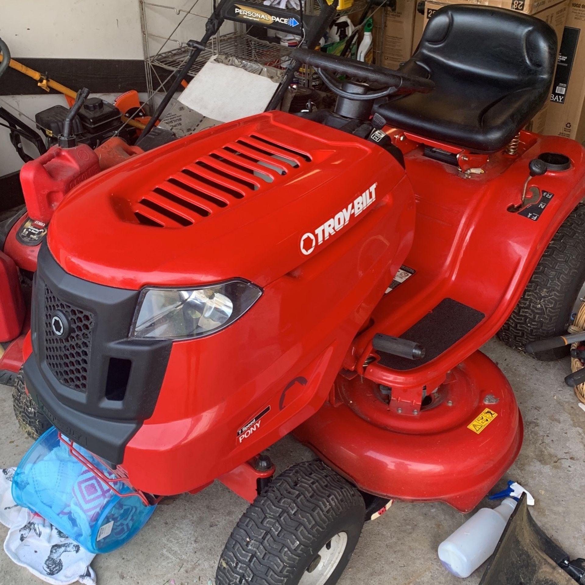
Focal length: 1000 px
Measure the width of the spray bottle located at (480, 534) from the image. I need it in meters. Answer in a sentence.
=> The spray bottle located at (480, 534) is roughly 0.08 m across.
Could you tell me how far apart the mower red hood located at (220, 205) and the headlight lens located at (191, 309) really are (meters)? Answer in a sentence.
=> The distance separating the mower red hood located at (220, 205) and the headlight lens located at (191, 309) is roughly 0.24 m.
